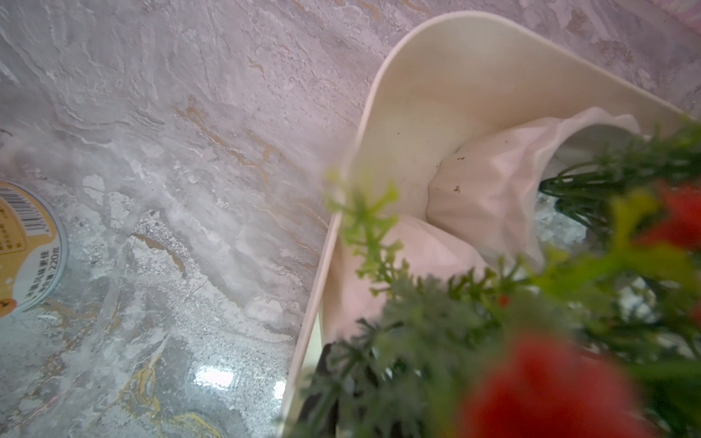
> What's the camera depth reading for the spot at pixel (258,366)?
0.167 metres
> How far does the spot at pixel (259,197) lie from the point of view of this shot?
0.163 metres
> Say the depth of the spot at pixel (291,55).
0.163 metres
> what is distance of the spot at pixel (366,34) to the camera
0.171 metres
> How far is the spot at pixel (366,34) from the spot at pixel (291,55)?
0.054 metres
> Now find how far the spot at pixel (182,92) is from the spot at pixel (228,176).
0.055 metres
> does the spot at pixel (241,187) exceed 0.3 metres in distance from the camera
no
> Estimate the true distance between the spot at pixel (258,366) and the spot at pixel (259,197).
0.108 metres
